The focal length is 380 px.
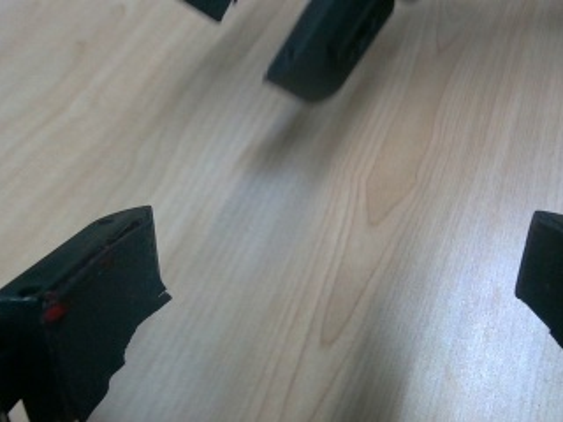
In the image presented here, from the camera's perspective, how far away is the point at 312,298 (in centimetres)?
16.4

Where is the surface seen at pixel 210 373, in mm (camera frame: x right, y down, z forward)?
(-28, 65, 154)

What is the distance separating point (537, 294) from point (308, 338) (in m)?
0.09

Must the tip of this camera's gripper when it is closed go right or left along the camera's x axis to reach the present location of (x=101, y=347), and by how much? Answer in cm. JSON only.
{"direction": "left", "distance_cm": 4.6}

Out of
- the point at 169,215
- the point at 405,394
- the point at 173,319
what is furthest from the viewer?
the point at 169,215

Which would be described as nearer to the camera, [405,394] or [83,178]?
[405,394]

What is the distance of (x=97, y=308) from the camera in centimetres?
6.3

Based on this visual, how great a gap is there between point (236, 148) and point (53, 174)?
99mm

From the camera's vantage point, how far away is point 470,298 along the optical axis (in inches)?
6.17

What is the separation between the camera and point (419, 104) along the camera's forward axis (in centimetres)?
21.0

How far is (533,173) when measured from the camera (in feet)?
0.59

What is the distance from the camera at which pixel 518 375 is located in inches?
5.54

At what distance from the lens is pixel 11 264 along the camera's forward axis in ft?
0.61

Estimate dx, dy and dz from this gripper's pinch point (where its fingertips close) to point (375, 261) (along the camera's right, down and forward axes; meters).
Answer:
(0.026, 0.015, 0.056)

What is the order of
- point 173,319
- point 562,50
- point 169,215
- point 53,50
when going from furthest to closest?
point 53,50 → point 562,50 → point 169,215 → point 173,319

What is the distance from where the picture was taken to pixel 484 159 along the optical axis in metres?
0.19

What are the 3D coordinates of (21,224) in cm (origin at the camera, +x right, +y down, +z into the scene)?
(-13.0, 0.7, 19.8)

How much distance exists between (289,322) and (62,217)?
0.416 ft

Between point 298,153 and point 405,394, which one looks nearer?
point 405,394

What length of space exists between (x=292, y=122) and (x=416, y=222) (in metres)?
0.09

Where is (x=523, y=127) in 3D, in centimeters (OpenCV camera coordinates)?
(12.9, -4.4, 19.5)

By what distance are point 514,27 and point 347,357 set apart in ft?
0.75

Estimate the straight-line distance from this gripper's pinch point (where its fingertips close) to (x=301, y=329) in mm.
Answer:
62

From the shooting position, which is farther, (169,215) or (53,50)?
(53,50)

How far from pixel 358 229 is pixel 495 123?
0.10 metres

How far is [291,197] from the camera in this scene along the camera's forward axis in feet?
0.62

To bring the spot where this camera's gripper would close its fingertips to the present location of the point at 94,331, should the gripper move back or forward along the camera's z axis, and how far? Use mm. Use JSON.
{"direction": "back", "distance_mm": 50}
